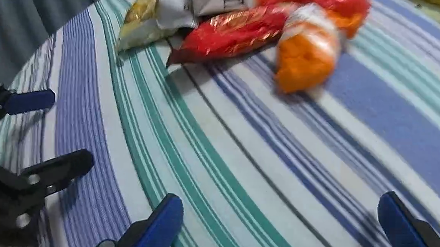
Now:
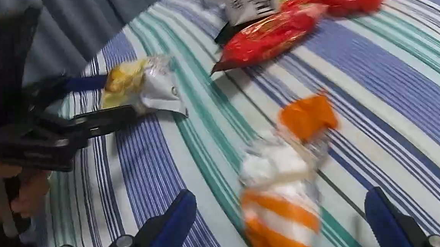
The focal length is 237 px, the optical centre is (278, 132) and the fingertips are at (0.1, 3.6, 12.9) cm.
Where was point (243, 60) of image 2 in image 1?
[205, 53]
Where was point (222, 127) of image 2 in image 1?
[169, 128]
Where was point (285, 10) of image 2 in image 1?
[260, 6]
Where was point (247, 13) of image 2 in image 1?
[214, 2]
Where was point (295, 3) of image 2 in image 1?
[271, 1]
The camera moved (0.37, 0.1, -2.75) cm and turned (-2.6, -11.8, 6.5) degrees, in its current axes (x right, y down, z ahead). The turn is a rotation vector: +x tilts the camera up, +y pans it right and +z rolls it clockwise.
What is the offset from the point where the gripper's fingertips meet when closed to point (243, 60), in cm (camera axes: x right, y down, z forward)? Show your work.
Match in image 1: (205, 53)
Lens distortion: small
With the camera's turn undone = (205, 53) rotated by (2.6, 11.8, -6.5) degrees = (246, 51)
Parallax in y = 51 - 60 = -9 px, too small to triangulate
Depth ≈ 18.3 cm
Right of the camera ≈ -2.8 cm
Down from the camera ≈ -5.8 cm
From the fingertips = (right, down, depth) - fingertips = (-2.8, -5.8, 18.3) - (0.1, 3.6, 12.9) = (-2.9, -9.4, 5.4) cm
Would the fingertips close on that exact spot? no
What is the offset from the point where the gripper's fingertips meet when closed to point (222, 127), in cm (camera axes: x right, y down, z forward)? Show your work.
Match in image 1: (169, 128)
Lens distortion: small
With the camera's turn undone = (169, 128) rotated by (2.6, 11.8, -6.5) degrees = (223, 127)
Parallax in x = 223 - 222 = 1 px, too small to triangulate
Depth ≈ 18.0 cm
Right of the camera ≈ -4.4 cm
Down from the camera ≈ -0.3 cm
From the fingertips = (right, down, depth) - fingertips = (-4.4, -0.3, 18.0) - (0.1, 3.6, 12.9) = (-4.5, -3.9, 5.1) cm
Would the fingertips close on that exact spot? no
